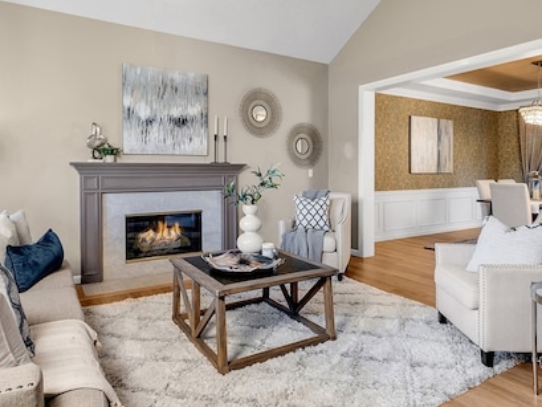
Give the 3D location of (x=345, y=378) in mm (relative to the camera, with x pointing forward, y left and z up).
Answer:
(2166, -396, -941)

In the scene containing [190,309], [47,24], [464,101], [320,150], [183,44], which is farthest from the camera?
[464,101]

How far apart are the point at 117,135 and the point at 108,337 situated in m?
2.25

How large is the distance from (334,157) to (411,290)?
2.40 metres

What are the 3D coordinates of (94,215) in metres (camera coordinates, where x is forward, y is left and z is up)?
(4.00, 1.79, -0.12)

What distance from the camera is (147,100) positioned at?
4261 millimetres

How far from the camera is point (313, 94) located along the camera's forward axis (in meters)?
5.57

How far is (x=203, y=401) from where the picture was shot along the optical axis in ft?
6.32

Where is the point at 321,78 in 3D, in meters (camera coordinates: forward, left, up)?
(5.64, -0.69, 1.72)

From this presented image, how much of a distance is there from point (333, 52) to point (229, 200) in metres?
2.49

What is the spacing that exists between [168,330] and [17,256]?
1082 millimetres

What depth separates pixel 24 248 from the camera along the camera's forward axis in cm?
255

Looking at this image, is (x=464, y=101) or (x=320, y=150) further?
(x=464, y=101)

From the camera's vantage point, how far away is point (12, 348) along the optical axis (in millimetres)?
1126

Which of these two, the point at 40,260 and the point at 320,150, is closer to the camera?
the point at 40,260

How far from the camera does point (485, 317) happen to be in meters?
2.29

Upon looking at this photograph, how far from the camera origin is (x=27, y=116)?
368 centimetres

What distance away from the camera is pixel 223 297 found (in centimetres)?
221

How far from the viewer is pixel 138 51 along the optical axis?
166 inches

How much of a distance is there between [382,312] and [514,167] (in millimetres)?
6216

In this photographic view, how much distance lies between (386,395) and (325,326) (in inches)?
32.7

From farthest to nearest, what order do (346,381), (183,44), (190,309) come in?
(183,44), (190,309), (346,381)

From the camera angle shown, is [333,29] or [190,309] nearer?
[190,309]
